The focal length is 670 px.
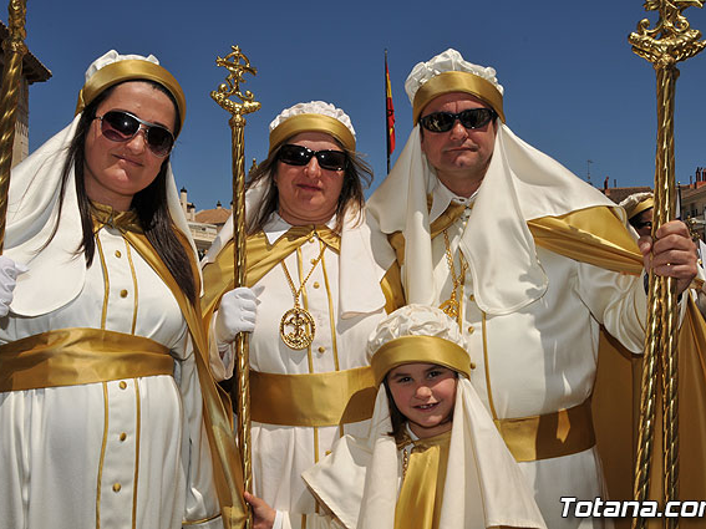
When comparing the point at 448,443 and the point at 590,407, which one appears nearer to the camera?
the point at 448,443

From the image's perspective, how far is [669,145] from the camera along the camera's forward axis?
2.87 m

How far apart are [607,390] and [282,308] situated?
1919mm

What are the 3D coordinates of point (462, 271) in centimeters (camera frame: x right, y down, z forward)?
(59, 4, 363)

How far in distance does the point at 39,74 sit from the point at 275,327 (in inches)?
1011

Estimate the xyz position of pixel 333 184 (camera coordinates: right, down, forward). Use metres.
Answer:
(-0.11, -0.46, 3.85)

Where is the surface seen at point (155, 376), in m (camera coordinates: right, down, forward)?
(-0.87, 0.49, 2.94)

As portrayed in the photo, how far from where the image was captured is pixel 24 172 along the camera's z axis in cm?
289

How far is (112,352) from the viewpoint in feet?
9.16

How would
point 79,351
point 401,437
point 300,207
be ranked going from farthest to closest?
1. point 300,207
2. point 401,437
3. point 79,351

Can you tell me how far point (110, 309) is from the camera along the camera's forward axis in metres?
2.83

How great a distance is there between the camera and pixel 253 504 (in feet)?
10.5

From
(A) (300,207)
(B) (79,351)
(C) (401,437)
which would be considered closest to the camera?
(B) (79,351)

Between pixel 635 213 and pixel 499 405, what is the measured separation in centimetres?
374

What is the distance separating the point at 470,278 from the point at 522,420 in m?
0.77

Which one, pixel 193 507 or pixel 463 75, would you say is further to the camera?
pixel 463 75

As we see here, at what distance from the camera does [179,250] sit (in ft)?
10.7

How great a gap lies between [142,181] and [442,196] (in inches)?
65.4

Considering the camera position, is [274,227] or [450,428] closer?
[450,428]

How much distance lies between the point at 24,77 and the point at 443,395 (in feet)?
89.1

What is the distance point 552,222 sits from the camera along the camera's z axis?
358cm

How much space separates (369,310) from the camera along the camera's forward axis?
352 cm

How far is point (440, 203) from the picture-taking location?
384 centimetres
